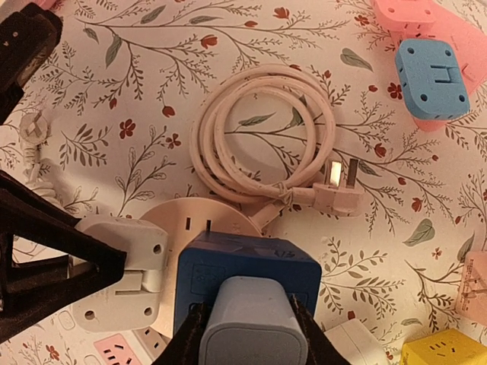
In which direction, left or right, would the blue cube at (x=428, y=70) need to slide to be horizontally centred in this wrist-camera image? left
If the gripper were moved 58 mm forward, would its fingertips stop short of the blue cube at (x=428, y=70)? yes
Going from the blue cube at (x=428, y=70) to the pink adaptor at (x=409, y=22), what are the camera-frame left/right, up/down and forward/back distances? left by 2 mm; up by 48 mm; forward by 7 mm
